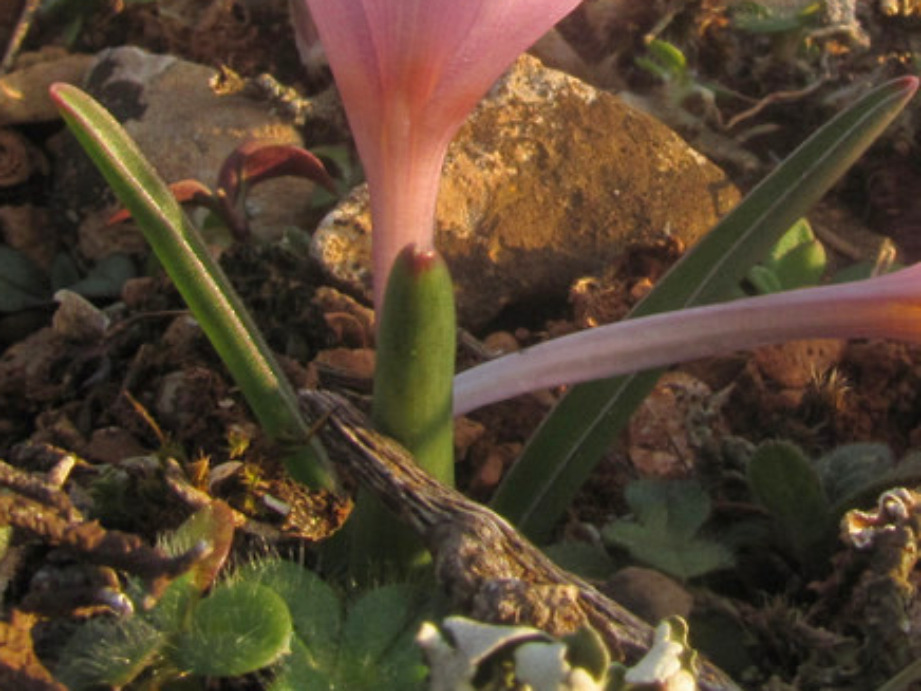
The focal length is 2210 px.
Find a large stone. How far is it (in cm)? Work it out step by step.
Location: (543, 193)
Opposite edges: (317, 254), (706, 161)
Size in pixels = √((706 - 317)² + (254 - 161)²) = 400 px
Physical size ≈ 4.3 cm
Depth = focal length · physical size / size in pixels = 2210 · 4.3 / 400 = 23.8 cm
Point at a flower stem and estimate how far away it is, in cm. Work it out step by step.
Location: (685, 339)
Opposite edges: (453, 381), (900, 303)
Size in pixels = √((900 - 453)² + (381 - 303)²) = 454 px
Physical size ≈ 3.8 cm
Depth = focal length · physical size / size in pixels = 2210 · 3.8 / 454 = 18.5 cm
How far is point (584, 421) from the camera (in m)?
0.193
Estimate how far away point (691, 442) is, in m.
0.217
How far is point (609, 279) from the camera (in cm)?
23.0
